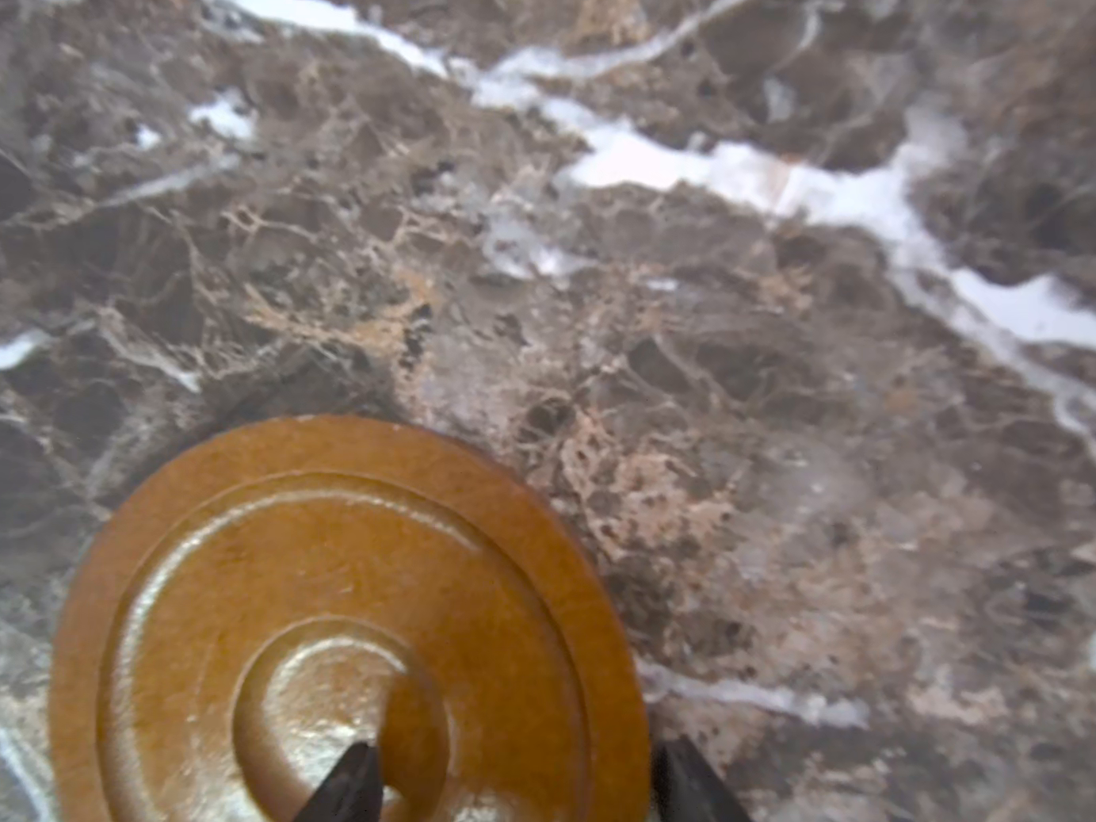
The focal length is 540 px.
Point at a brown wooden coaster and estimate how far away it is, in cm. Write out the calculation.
Position in the image: (333, 587)
Opposite edges: (51, 679), (635, 679)
Span in the image = 635 − 51 = 584 px
Physical span ≈ 10.5 cm
Depth = focal length × physical span / span in the image = 540 × 10.5 / 584 = 9.7 cm
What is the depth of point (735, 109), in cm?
9.0
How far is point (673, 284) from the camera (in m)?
0.093
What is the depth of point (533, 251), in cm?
9.5
